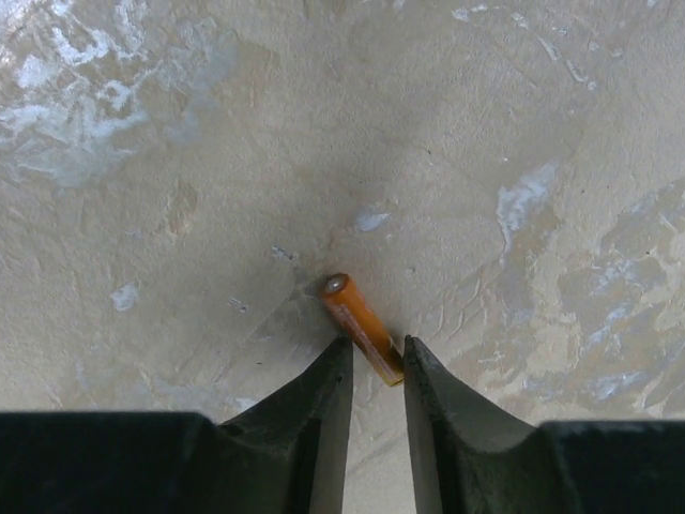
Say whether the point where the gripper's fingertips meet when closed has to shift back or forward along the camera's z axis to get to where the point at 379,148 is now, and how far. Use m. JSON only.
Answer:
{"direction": "back", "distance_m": 0.025}

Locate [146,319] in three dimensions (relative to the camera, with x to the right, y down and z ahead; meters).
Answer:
(-0.056, 0.018, 0.137)

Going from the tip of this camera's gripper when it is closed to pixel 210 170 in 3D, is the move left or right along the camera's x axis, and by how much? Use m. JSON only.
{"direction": "left", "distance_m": 0.044}

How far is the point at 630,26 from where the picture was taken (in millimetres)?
116

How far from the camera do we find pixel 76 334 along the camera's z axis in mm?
136

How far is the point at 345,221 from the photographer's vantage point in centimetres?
13.1

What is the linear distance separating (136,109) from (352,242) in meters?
0.063

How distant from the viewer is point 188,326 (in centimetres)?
14.0

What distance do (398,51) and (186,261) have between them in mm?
78

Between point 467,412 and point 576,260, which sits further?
point 576,260

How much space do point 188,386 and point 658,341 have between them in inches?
6.93

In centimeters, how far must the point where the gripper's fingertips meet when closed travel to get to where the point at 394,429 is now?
4.6

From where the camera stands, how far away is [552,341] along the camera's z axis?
0.541ft

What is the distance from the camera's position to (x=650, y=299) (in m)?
0.163

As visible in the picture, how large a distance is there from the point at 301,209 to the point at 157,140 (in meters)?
0.038

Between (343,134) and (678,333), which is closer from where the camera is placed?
(343,134)

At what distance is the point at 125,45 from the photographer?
105 mm

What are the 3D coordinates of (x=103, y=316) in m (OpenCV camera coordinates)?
(-0.066, 0.017, 0.134)

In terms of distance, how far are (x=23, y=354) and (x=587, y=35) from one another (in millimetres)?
176

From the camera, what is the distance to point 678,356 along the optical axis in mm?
180

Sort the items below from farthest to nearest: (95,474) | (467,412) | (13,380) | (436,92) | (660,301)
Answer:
(660,301) → (13,380) → (436,92) → (467,412) → (95,474)

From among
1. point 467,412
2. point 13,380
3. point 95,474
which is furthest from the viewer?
point 13,380

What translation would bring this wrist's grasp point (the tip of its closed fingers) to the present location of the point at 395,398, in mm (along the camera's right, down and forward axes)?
(8, 23, 19)

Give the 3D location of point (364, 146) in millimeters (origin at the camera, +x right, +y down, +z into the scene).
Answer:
(6, -29, 122)

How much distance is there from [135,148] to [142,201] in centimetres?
1.3

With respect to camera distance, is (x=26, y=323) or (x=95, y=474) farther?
(x=26, y=323)

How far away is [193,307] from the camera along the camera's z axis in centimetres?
13.7
